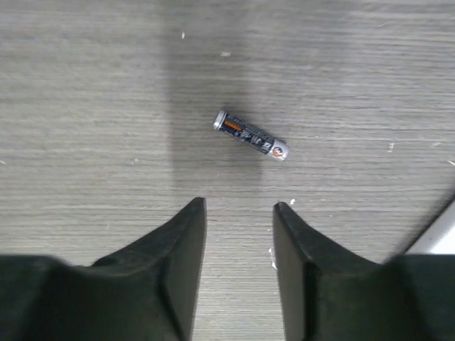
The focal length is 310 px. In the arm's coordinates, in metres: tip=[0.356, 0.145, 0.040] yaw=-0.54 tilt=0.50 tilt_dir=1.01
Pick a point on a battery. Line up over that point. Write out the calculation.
Battery: pixel (229, 124)
Where the gripper would land: (238, 181)
Offset right in the image: about -0.004 m
Offset up in the image: about 0.035 m
Image right, in the arm's axes = (cos(yaw), sin(yaw)) = (cos(-0.54), sin(-0.54)) = (0.858, -0.514)
Image up, in the arm's axes = (-sin(yaw), cos(yaw)) = (0.514, 0.858)
Move = offset right * image right + offset up * image up = -0.004 * (0.858, -0.514) + 0.035 * (0.514, 0.858) = (0.015, 0.032) m
Target = tip + move = (0.356, 0.145) + (0.015, 0.032) = (0.371, 0.177) m
Distance to move = sqrt(0.015^2 + 0.032^2) = 0.035 m
Already lined up (within 0.02 m)? 0.035 >= 0.02, so no
